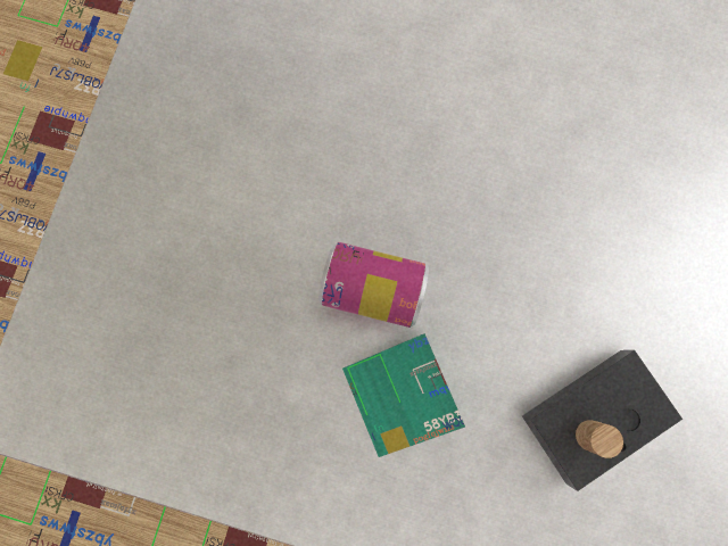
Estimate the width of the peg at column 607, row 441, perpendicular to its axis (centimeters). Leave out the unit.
3.3

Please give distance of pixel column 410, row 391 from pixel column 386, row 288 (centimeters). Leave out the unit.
12.4

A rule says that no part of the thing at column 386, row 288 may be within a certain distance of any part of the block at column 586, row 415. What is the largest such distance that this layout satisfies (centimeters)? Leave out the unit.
16.2

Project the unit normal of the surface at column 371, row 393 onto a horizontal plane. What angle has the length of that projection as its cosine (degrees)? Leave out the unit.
68

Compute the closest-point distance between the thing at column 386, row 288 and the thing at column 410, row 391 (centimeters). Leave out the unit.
1.2

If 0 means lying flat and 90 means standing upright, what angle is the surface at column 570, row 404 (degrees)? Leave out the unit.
0

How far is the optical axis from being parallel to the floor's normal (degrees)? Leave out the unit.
9

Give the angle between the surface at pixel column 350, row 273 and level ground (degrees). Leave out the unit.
1

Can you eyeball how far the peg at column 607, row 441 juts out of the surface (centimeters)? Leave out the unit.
4.0

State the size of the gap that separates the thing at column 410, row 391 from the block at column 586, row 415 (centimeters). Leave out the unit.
7.3

